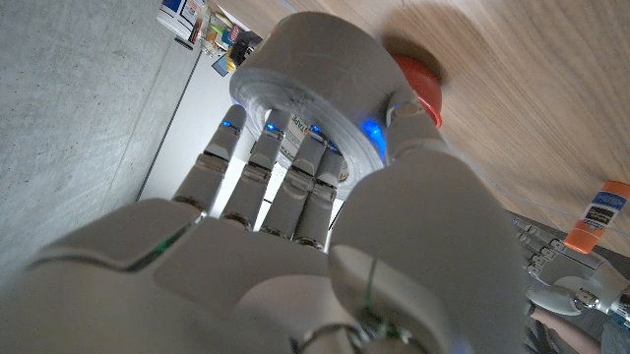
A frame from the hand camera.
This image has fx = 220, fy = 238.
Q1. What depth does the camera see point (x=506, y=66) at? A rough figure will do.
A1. 24 centimeters.

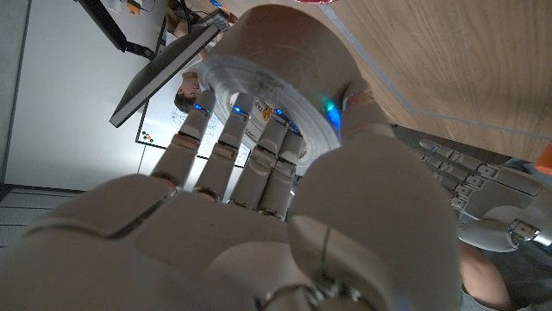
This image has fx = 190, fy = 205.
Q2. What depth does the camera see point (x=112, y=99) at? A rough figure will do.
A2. 175 centimeters.

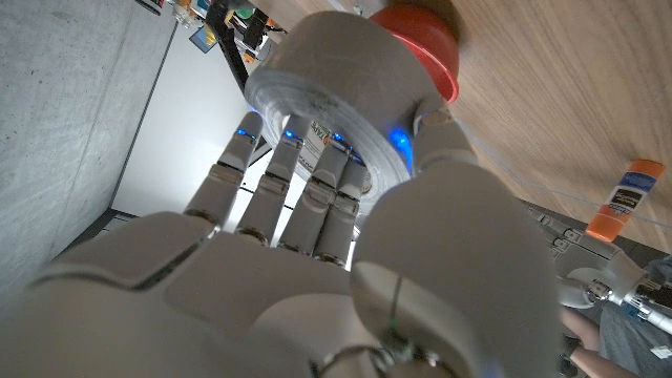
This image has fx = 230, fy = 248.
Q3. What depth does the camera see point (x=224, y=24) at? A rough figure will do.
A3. 72 centimeters.

